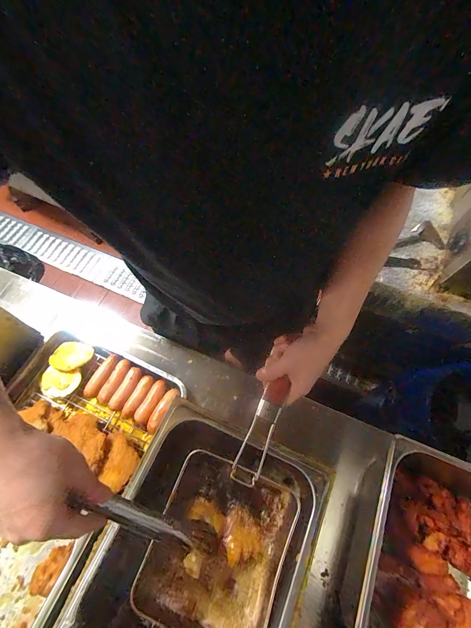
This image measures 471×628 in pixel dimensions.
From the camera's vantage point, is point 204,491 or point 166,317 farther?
point 166,317

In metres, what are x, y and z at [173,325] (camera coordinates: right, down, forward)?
(-0.132, 0.024, 0.632)

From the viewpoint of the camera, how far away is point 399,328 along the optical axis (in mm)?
853

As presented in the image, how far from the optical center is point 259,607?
0.43 meters

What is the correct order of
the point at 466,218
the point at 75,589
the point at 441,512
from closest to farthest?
1. the point at 75,589
2. the point at 441,512
3. the point at 466,218

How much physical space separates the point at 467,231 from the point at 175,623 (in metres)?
0.98

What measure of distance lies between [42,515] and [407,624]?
586mm

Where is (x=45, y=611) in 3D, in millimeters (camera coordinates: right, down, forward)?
(-245, 384, 384)

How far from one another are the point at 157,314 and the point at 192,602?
468mm

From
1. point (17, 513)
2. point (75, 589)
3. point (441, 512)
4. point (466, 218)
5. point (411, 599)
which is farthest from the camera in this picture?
point (466, 218)

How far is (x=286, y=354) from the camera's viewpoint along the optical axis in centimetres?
46.7

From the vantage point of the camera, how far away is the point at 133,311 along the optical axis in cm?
168.3

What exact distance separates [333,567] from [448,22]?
81.0cm

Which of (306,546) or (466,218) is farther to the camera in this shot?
(466,218)

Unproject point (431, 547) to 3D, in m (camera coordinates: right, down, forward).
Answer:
(0.338, 0.403, 0.514)

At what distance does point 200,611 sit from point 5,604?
0.34m

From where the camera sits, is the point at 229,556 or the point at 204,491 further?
the point at 204,491

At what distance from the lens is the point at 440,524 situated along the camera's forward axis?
537mm

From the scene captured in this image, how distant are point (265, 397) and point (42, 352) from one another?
52.6 centimetres

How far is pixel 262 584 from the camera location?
1.442 feet

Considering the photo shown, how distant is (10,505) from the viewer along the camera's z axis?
263mm

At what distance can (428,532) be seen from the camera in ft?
1.74

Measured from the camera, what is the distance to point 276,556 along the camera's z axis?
1.467 feet
